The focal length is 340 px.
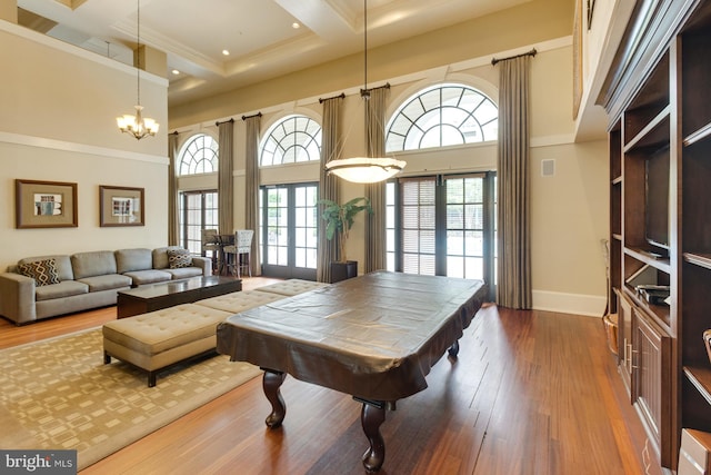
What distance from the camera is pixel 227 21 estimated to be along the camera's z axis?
6.20 meters

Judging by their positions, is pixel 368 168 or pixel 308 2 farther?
pixel 308 2

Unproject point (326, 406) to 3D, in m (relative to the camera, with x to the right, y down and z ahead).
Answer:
(-0.22, 1.25, 2.48)

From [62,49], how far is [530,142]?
773 centimetres

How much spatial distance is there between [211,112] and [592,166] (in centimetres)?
874

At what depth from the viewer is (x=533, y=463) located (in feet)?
6.21

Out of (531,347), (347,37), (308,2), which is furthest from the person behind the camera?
(347,37)

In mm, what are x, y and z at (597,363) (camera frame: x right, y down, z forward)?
(2303, 1197, 3197)

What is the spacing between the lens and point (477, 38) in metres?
5.57

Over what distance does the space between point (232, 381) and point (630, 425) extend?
9.64 feet

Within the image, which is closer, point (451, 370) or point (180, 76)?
point (451, 370)

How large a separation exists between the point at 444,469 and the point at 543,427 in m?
0.85

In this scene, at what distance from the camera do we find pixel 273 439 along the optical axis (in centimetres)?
209

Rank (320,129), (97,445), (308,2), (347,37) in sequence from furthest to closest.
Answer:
(320,129) → (347,37) → (308,2) → (97,445)

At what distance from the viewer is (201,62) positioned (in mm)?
7480

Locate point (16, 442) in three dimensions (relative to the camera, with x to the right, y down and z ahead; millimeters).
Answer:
(-2059, 1240, 2035)

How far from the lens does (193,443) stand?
6.76ft

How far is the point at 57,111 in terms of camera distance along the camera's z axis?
5.55m

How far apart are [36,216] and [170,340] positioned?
14.6 ft

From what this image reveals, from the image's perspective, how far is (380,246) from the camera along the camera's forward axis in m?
6.34

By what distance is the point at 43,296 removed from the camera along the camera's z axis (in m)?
4.47

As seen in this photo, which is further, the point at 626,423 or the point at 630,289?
the point at 630,289

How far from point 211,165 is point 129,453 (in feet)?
27.3
